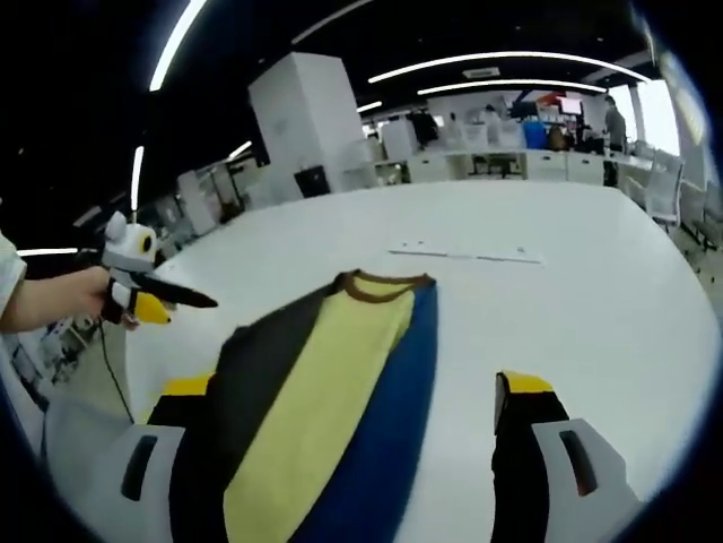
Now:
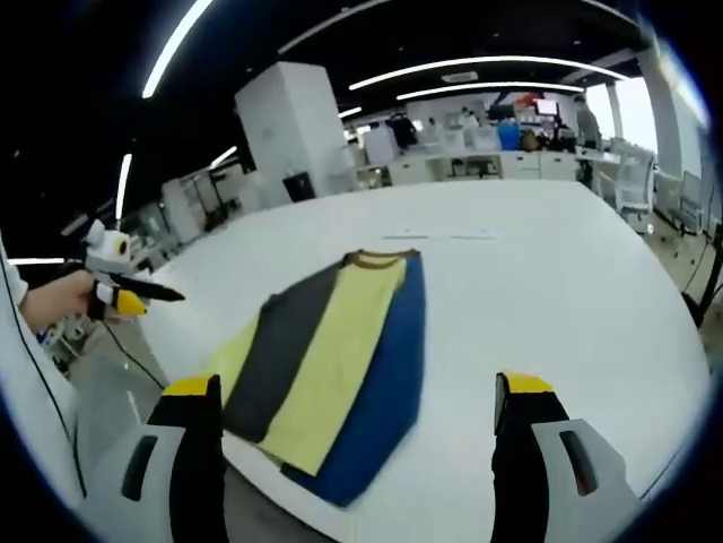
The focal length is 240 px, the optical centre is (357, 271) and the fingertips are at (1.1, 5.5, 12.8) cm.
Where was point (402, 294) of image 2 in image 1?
[407, 338]
